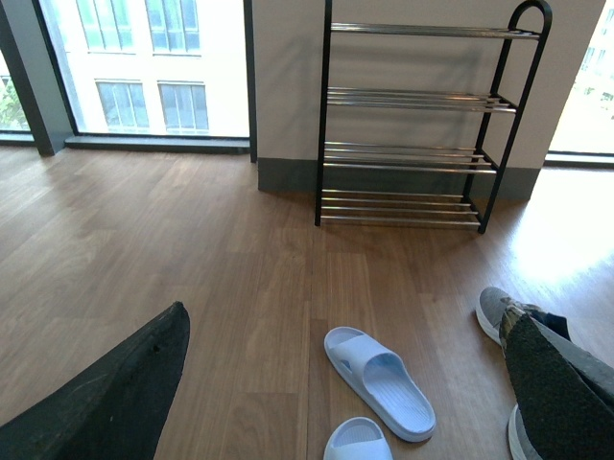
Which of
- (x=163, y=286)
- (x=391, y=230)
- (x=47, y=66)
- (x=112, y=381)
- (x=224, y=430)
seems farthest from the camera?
(x=47, y=66)

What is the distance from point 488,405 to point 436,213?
677mm

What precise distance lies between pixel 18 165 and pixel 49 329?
105.2cm

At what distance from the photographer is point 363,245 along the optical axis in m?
1.037

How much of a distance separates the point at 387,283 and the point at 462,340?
0.211 m

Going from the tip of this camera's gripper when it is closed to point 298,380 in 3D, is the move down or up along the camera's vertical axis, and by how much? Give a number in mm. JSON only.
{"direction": "down", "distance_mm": 238}

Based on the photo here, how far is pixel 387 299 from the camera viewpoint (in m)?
0.858

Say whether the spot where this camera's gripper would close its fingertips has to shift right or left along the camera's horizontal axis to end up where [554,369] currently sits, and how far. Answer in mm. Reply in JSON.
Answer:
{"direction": "right", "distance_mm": 43}

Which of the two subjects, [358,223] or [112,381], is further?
[358,223]

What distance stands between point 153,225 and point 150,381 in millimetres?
1106

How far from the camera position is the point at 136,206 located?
120.9cm

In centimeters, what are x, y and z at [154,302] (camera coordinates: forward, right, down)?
(82.7, -32.9, 14.5)

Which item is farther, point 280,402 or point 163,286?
point 163,286

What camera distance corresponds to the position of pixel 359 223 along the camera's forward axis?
3.745 ft

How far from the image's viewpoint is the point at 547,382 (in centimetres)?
8.1

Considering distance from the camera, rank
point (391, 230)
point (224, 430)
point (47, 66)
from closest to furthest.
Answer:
point (224, 430)
point (391, 230)
point (47, 66)

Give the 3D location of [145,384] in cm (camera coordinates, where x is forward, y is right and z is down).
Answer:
(7.8, -3.3, 3.1)

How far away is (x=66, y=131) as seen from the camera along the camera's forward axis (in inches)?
67.69

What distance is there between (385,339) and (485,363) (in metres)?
0.192

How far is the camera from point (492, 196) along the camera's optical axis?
3.700ft

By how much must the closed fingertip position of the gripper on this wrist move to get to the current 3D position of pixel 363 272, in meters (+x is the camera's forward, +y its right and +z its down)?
(0.834, 0.129, 0.070)

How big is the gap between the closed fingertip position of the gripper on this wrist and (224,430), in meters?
0.589

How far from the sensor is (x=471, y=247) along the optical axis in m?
1.047

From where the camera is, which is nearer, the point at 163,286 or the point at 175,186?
the point at 163,286

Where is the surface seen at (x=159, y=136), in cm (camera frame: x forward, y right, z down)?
(173.3, -66.7, -45.0)

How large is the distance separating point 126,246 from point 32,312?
270mm

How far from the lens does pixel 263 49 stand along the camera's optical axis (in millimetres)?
1083
